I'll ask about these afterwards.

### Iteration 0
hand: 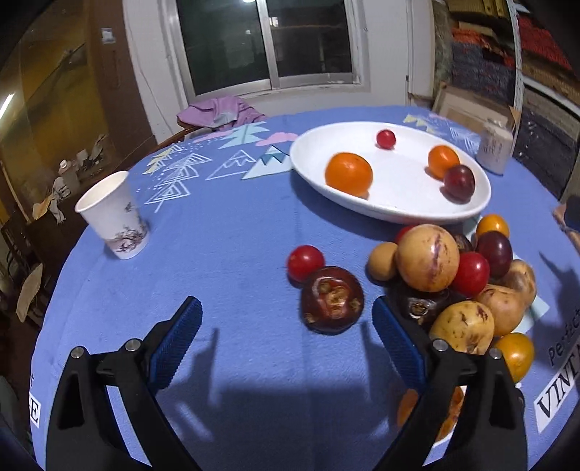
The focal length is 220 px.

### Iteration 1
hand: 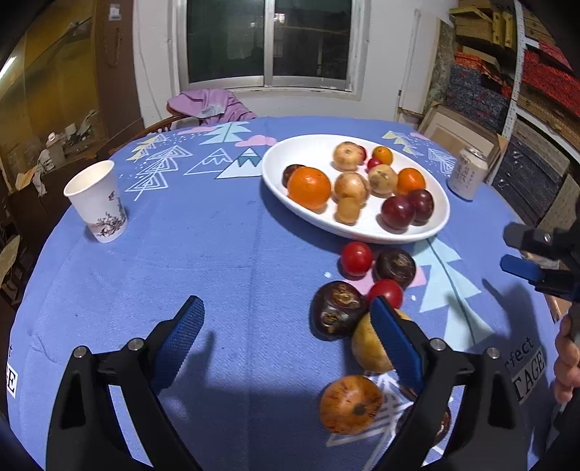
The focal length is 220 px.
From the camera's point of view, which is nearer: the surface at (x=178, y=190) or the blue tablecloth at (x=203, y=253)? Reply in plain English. Between the surface at (x=178, y=190) and the blue tablecloth at (x=203, y=253), the one that comes first in depth is the blue tablecloth at (x=203, y=253).
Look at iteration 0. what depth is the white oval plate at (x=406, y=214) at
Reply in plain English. The camera's distance to the white oval plate at (x=406, y=214) comes out to 15.2 centimeters.
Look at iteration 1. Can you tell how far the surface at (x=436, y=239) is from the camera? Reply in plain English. From where the picture was taken, the surface at (x=436, y=239) is about 23.6 centimeters away.
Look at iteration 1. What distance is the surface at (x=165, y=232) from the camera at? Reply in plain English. The surface at (x=165, y=232) appears at a camera distance of 22.8 centimeters.
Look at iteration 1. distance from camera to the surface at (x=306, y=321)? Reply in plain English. The scene depth at the surface at (x=306, y=321) is 16.5 centimeters.
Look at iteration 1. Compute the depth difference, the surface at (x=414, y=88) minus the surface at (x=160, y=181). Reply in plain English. From the viewpoint, the surface at (x=414, y=88) is farther than the surface at (x=160, y=181) by approximately 76.8 centimeters.
